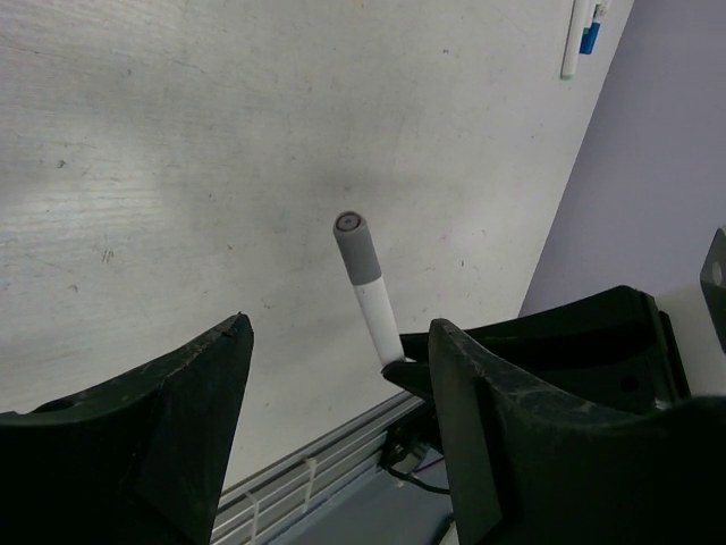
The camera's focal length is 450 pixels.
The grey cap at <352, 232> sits 16 cm from the camera.
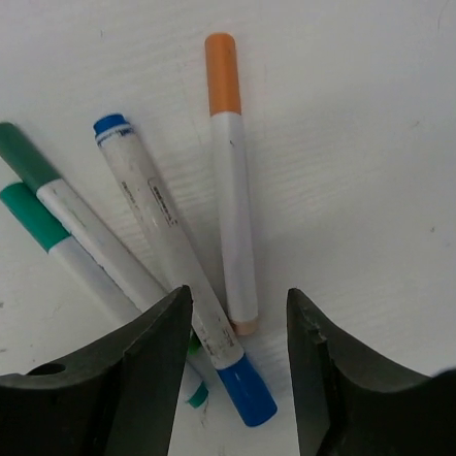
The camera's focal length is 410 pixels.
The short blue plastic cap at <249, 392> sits 18 cm from the camera.
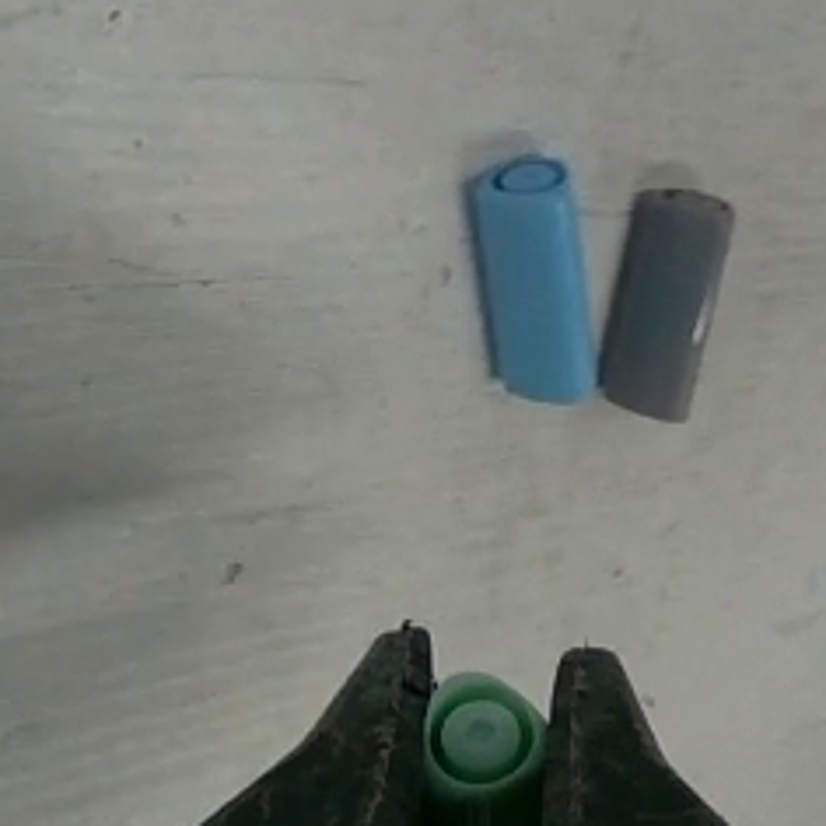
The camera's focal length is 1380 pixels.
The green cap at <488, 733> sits 12 cm from the camera.
